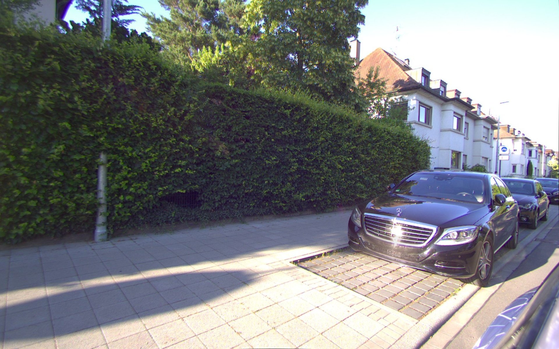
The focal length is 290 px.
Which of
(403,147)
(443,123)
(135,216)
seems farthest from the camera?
(443,123)

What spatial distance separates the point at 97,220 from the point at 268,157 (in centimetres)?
357

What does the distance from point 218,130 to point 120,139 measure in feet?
6.06

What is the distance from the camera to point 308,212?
8269 millimetres

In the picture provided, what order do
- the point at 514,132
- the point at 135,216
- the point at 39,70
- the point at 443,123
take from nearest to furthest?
1. the point at 39,70
2. the point at 135,216
3. the point at 443,123
4. the point at 514,132

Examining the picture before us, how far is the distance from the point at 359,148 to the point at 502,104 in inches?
840

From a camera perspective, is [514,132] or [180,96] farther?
[514,132]

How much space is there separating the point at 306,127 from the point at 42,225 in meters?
5.59

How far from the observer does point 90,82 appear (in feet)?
14.6

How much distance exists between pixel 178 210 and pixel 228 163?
52.9 inches

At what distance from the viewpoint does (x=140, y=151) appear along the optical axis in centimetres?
498

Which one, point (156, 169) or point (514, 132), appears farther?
point (514, 132)

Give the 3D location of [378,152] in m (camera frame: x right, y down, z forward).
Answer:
(3.59, -0.63, 10.09)

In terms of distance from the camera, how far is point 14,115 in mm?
3869

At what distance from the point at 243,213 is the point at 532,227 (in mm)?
8254

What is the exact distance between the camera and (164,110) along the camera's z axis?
515 cm

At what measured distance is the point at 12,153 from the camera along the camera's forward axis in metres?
3.92

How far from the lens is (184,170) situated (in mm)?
5424

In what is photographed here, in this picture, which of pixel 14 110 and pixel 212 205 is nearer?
pixel 14 110

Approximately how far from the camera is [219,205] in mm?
6310

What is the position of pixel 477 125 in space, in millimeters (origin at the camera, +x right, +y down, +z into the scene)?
(20224, -4444, 29003)

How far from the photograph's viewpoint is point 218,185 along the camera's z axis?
6.14 meters

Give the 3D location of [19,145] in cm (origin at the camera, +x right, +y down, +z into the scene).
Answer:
(-353, -34, 398)
